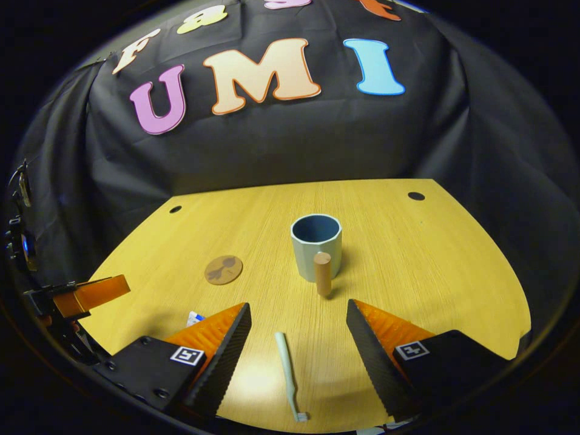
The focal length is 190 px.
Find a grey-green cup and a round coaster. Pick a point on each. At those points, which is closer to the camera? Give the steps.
Grey-green cup: at (316, 247), depth ~ 27.1 cm
Round coaster: at (223, 269), depth ~ 37.2 cm
Depths: 27.1 < 37.2
Closer to the camera: grey-green cup
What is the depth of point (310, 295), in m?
0.30
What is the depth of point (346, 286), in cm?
30.3
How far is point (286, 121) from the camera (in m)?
0.58
